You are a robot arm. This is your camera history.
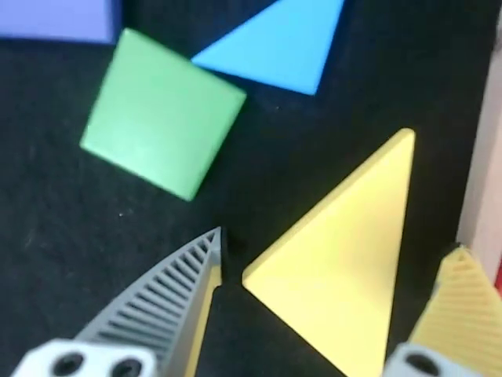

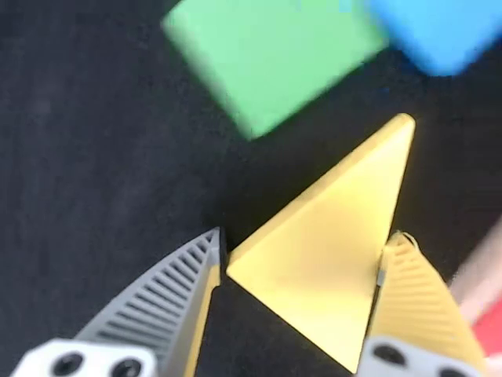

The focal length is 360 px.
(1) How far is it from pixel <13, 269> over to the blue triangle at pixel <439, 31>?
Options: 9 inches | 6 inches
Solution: 6 inches
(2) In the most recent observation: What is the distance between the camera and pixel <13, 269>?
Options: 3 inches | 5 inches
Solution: 5 inches
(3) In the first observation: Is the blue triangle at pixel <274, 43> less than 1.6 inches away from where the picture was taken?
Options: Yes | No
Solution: No
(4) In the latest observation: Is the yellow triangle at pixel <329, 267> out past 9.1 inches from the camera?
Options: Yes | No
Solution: No
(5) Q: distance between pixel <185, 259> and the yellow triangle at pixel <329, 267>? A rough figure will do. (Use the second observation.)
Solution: 2 inches
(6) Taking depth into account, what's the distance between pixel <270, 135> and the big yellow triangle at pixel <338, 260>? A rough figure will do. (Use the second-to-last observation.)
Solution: 2 inches
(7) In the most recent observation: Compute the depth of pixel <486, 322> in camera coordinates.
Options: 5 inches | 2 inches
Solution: 5 inches
